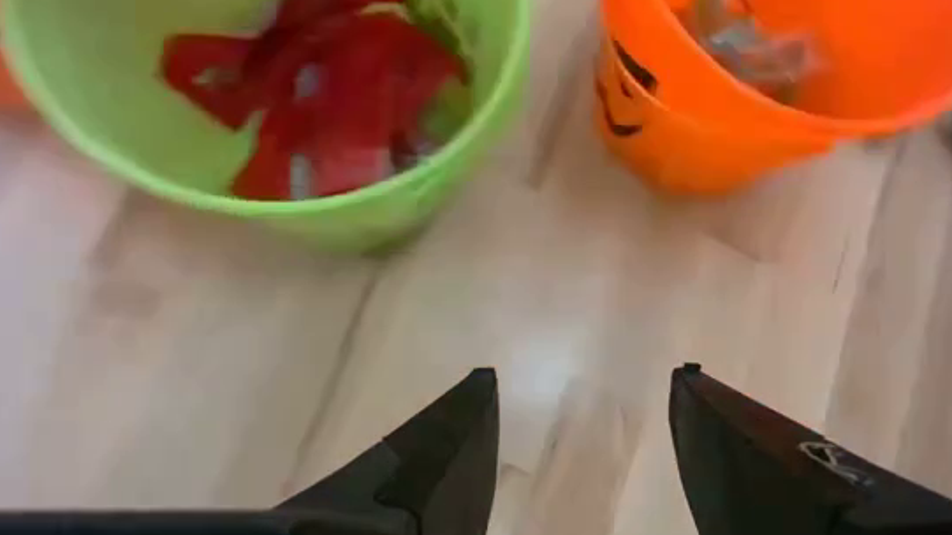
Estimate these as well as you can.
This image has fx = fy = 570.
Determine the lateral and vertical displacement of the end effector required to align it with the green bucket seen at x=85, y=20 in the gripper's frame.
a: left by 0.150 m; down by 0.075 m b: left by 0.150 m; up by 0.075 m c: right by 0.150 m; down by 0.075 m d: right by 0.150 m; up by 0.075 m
b: left by 0.150 m; up by 0.075 m
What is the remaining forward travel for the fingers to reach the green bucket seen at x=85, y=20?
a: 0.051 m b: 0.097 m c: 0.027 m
b: 0.097 m
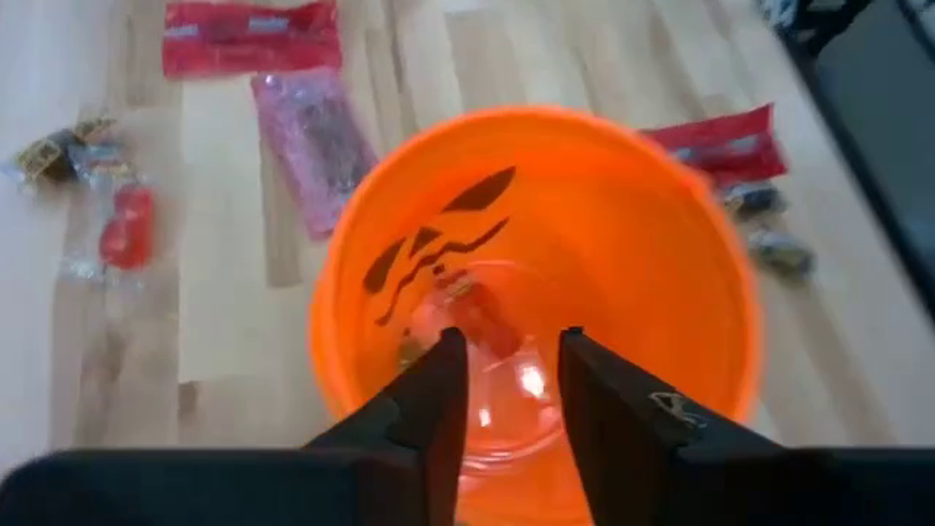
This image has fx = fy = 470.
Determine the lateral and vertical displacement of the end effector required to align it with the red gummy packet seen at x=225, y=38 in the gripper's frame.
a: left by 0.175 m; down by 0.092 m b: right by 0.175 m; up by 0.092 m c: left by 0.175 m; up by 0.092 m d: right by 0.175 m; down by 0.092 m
c: left by 0.175 m; up by 0.092 m
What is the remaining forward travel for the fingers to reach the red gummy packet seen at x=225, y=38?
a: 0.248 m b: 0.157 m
a: 0.248 m
